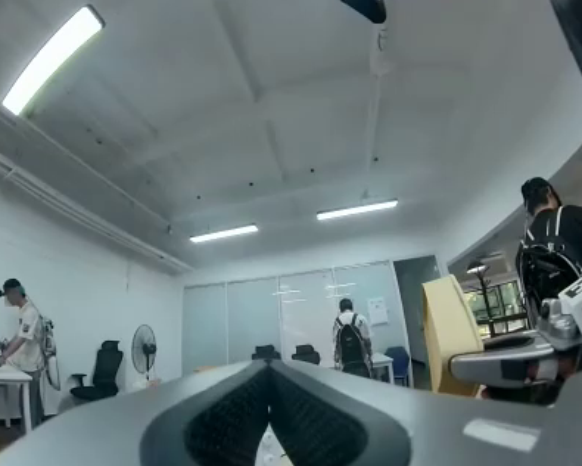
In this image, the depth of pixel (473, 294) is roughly 236.1 in.
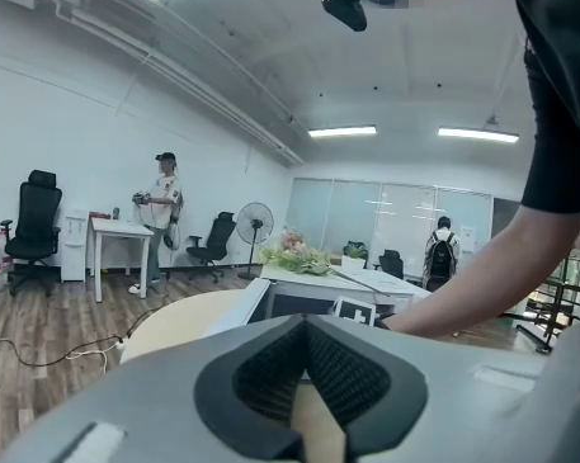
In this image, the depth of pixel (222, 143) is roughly 136.4 in.
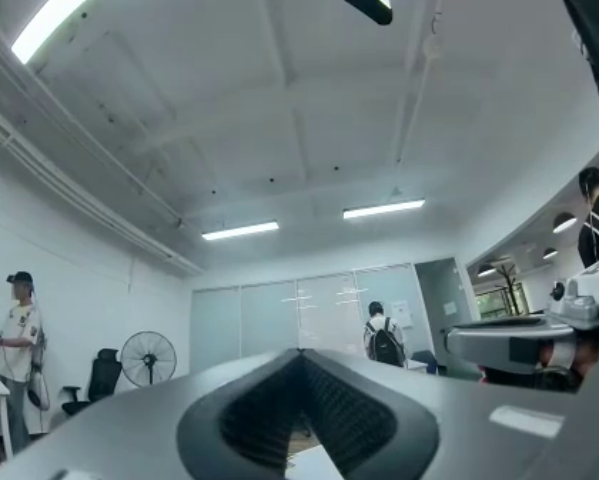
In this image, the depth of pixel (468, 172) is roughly 138.9 in.
